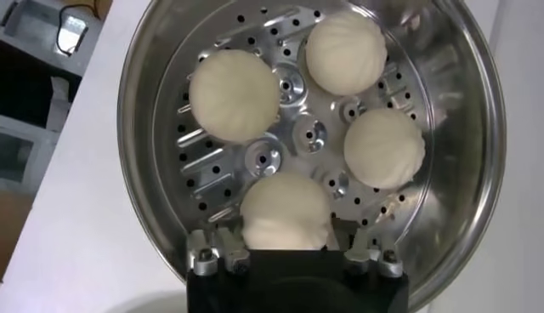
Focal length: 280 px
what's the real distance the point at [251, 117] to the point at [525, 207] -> 45.9 cm
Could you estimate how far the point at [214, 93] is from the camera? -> 21.1 cm
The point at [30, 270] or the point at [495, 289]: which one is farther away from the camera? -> the point at [495, 289]
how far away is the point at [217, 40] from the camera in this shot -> 25.4 cm
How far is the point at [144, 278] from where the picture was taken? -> 36.9 cm
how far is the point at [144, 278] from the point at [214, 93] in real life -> 29.2 cm
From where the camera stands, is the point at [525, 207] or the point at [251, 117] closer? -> the point at [251, 117]
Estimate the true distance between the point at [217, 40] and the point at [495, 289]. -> 52.2 cm
